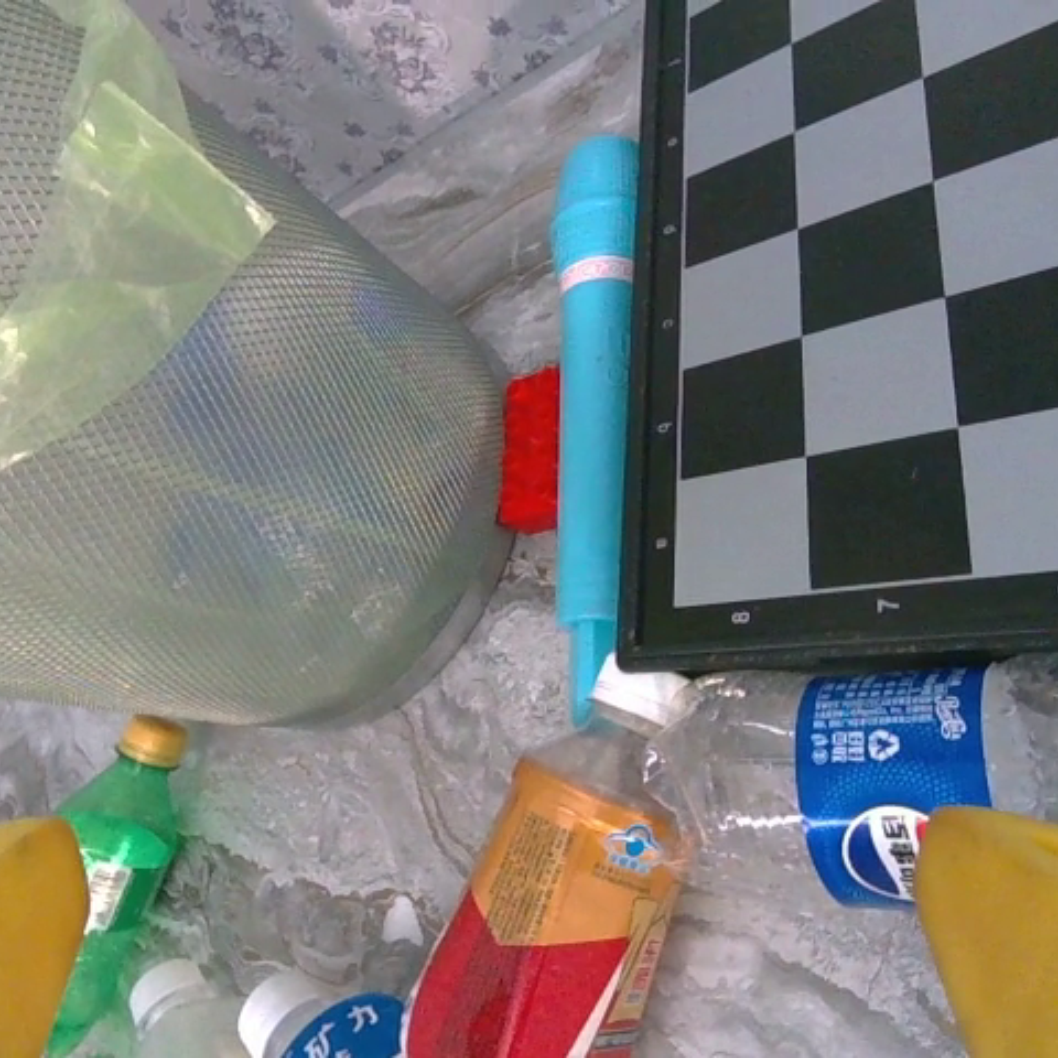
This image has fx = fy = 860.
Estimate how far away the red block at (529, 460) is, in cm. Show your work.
Actual size ≈ 6.5 cm
Edge pixels: (527, 532), (533, 376)
Size in pixels = √((533 - 527)² + (532 - 376)²) = 156 px
Distance = focal length × actual size / size in pixels = 860 × 6.5 / 156 = 35.8 cm
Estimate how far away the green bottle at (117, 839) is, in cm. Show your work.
Actual size ≈ 13.5 cm
Edge pixels: (107, 1009), (125, 730)
Size in pixels = √((125 - 107)² + (1009 - 730)²) = 280 px
Distance = focal length × actual size / size in pixels = 860 × 13.5 / 280 = 41.5 cm
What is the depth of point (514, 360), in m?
0.398
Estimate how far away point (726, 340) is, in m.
0.275
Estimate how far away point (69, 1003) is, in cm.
40.1
